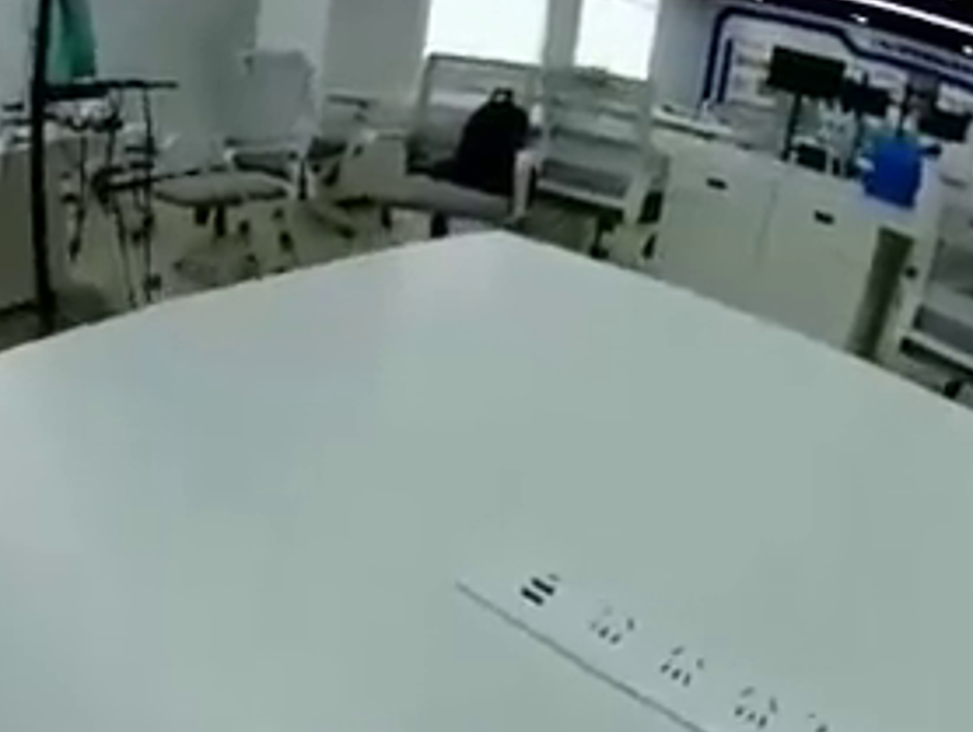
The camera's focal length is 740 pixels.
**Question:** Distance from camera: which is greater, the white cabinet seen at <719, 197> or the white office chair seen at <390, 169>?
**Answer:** the white office chair

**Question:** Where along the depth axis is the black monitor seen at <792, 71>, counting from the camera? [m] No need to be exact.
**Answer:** 4.52 metres

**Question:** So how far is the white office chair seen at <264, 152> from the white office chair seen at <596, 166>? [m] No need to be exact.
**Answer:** 1.43 metres

